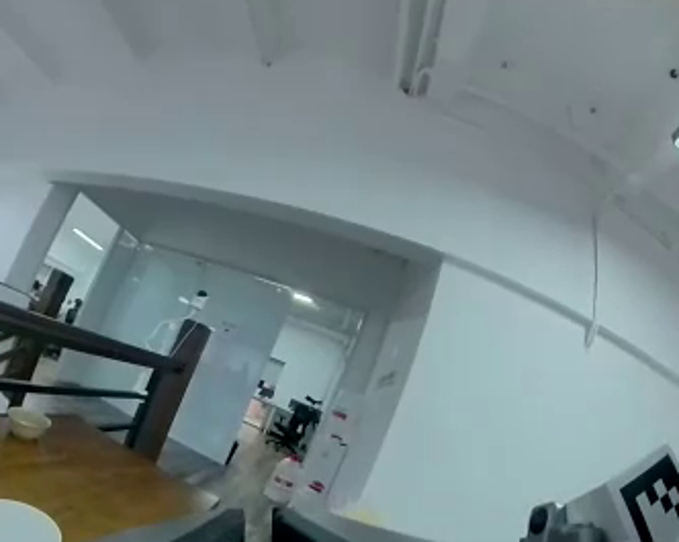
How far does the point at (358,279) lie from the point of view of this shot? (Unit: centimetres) 367.7 centimetres
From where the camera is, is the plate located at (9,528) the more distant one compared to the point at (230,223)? No
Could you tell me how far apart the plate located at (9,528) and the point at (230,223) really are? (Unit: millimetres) 3678 millimetres
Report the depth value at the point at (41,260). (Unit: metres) 2.502 metres
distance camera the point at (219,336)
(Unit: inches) 140.6 inches
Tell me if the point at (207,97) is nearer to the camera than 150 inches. Yes
